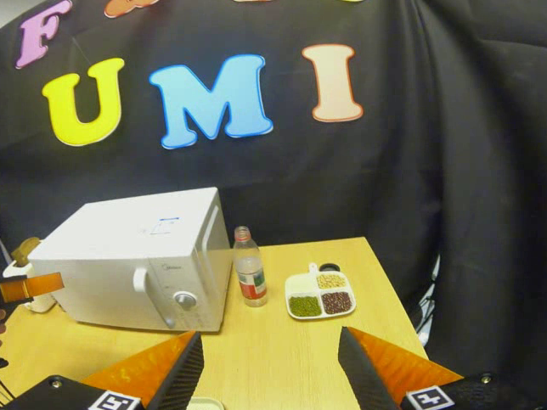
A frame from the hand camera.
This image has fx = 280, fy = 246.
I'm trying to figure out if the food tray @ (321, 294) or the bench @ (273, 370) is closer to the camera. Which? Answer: The bench.
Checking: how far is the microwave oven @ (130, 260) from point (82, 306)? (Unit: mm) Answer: Roughly 252 millimeters in a straight line.
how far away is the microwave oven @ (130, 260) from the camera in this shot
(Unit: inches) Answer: Depth: 16.5 inches.
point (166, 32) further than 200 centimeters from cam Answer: No.
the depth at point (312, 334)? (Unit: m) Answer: It's about 0.501 meters away.
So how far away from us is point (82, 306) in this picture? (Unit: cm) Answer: 47.7 centimeters.
